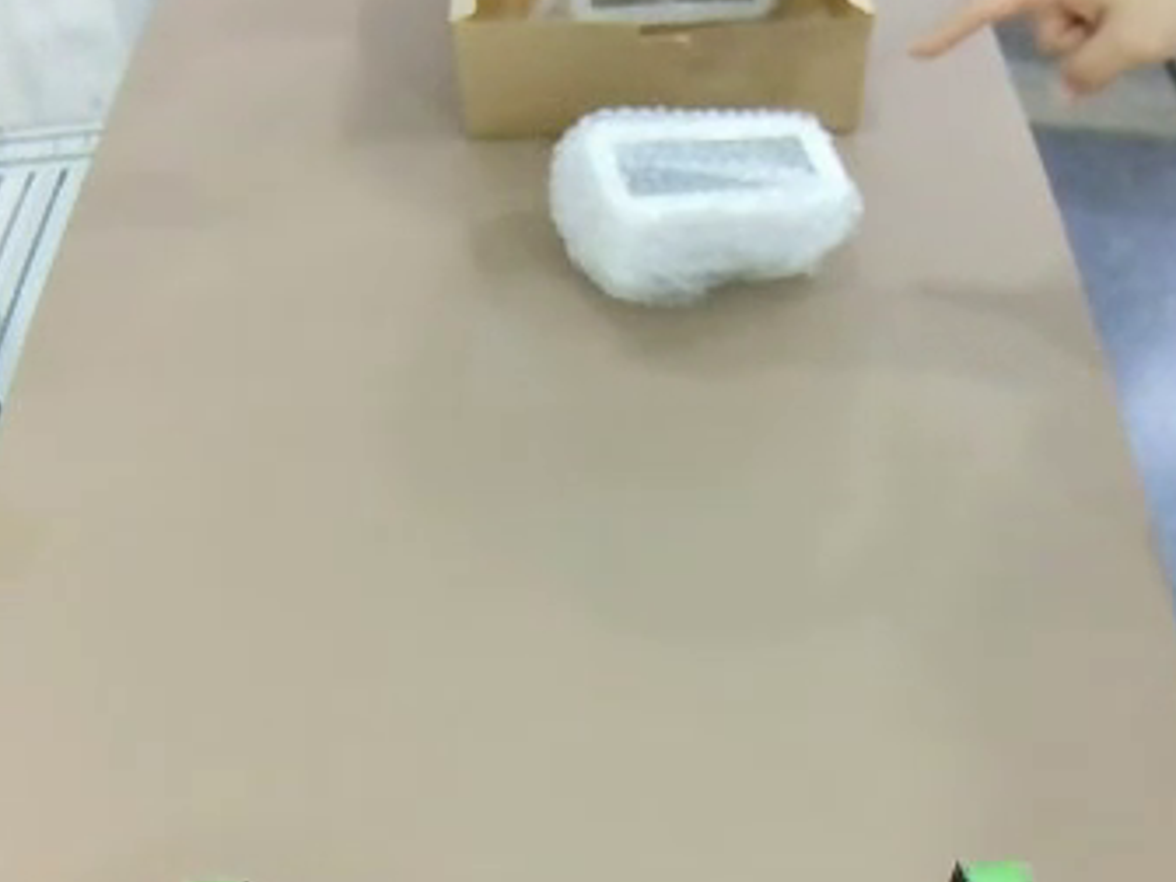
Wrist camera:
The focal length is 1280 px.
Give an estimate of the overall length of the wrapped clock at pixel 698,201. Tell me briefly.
16.0 cm.
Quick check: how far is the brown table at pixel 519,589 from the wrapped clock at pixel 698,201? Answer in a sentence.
The distance is about 21.5 cm.
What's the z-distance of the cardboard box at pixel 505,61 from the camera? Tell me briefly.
70.2 cm, roughly.
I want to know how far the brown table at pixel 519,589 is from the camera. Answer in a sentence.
The brown table at pixel 519,589 sits about 57.7 cm away.
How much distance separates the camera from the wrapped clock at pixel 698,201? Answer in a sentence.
I'd estimate 62.3 cm.
